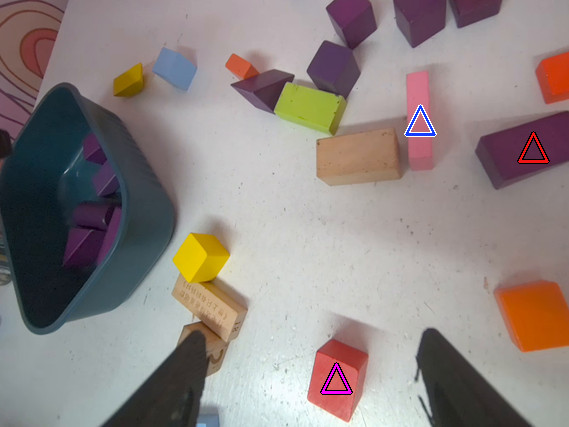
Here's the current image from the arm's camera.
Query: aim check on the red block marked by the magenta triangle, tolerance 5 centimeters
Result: Nope
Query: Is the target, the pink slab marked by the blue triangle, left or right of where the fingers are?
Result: Right
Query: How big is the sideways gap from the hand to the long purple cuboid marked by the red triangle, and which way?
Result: Right: 13.6 centimeters
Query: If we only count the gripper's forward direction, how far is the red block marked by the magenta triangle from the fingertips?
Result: ~4.8 centimeters
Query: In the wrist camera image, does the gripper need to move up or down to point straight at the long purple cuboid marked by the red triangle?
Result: Up
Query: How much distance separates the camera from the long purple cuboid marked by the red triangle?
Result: ~17.5 centimeters
